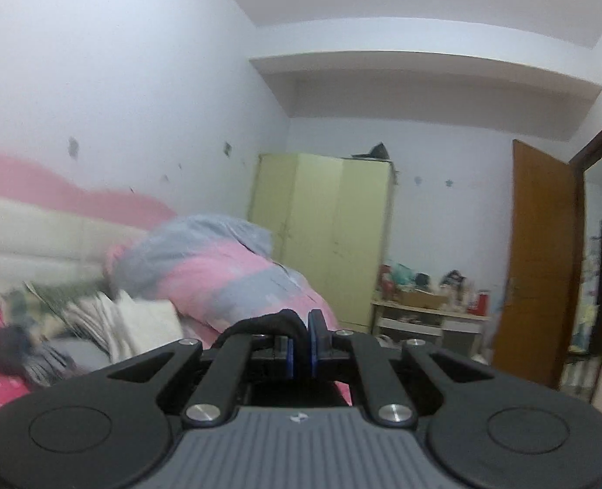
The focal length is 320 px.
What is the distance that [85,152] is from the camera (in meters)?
1.222

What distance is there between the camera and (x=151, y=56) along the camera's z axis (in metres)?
1.475

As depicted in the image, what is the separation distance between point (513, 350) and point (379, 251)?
49.85 inches

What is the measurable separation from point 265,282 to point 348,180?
1576 millimetres

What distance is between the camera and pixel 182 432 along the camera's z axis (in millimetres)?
52

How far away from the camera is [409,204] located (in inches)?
102.25

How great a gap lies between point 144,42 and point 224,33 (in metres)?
0.792

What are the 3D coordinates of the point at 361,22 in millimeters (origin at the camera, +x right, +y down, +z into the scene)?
(456, -1675, 2025)

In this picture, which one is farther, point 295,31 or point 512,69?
point 295,31

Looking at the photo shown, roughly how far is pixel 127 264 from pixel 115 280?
0.241 feet

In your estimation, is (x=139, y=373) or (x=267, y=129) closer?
(x=139, y=373)

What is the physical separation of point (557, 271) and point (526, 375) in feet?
2.721

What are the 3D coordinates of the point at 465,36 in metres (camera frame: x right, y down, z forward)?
(1.153, -1.452, 1.727)

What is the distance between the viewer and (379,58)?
6.662 ft

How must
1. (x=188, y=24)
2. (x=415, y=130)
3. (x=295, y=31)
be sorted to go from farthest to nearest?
(x=415, y=130)
(x=295, y=31)
(x=188, y=24)

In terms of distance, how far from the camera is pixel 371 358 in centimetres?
8.1

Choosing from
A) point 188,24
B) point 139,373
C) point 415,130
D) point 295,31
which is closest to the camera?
point 139,373

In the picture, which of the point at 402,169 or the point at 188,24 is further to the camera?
the point at 402,169

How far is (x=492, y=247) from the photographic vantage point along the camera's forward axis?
226.5cm

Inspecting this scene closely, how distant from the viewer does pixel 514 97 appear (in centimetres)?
228.0

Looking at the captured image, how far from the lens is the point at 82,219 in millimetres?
1194

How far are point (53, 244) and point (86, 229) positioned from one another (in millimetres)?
191

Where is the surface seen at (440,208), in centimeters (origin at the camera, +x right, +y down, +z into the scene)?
(113.6, -29.8, 249.6)
